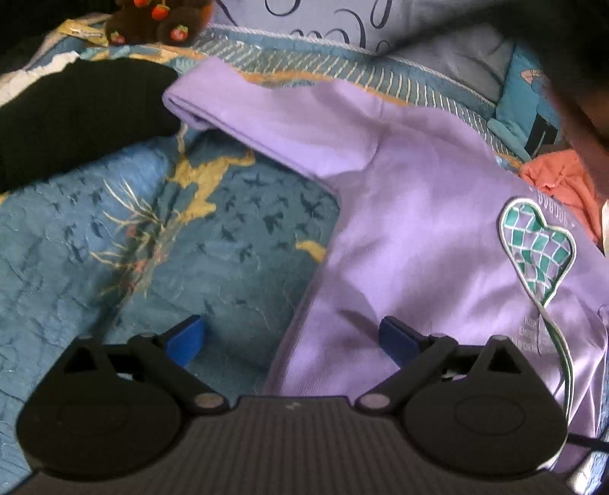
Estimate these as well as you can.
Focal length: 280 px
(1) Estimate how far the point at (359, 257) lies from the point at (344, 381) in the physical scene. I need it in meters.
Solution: I get 0.078 m.
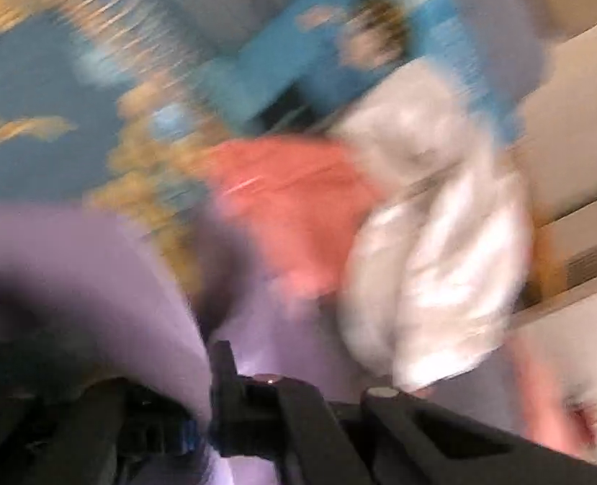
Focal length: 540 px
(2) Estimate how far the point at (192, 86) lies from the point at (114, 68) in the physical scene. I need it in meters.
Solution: I get 0.126 m.
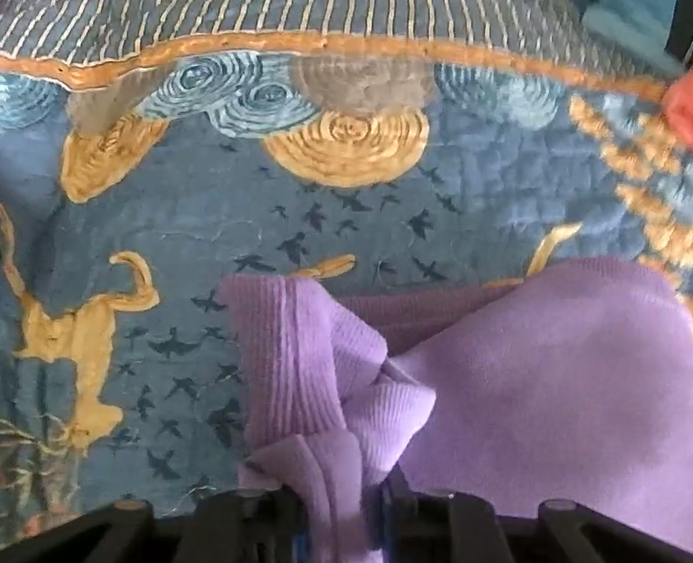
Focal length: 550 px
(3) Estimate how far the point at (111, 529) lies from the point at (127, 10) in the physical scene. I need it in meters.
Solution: I get 0.428 m.
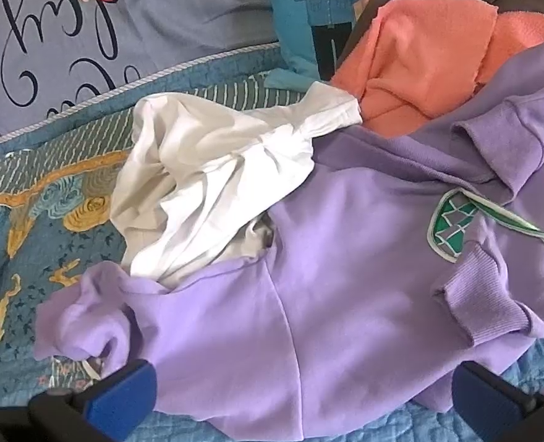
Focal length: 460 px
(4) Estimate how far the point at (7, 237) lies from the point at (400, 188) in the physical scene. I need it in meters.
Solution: I get 0.548 m.
